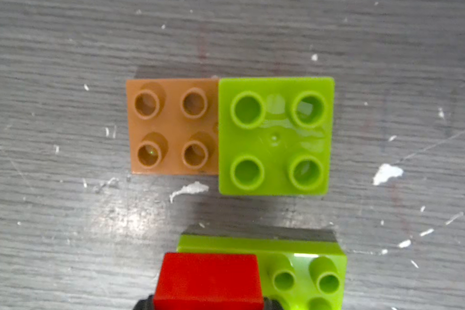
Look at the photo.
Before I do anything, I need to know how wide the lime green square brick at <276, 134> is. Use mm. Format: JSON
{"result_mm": 31}
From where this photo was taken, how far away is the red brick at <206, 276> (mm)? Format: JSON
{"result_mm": 95}
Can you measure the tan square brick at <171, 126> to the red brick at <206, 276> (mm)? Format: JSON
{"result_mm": 46}
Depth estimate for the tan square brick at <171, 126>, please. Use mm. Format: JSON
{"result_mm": 104}
